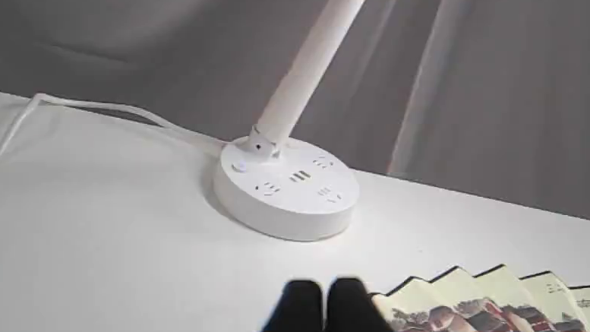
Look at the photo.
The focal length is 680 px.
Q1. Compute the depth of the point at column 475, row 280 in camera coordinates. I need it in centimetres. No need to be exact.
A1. 65cm.

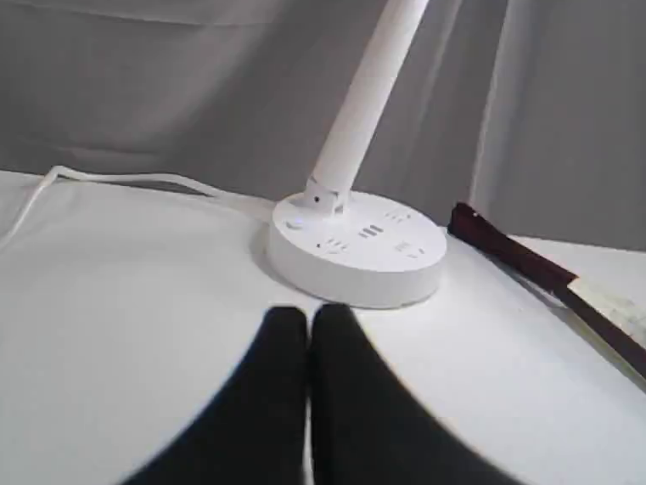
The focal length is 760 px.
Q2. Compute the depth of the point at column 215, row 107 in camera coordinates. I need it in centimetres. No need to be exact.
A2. 138cm.

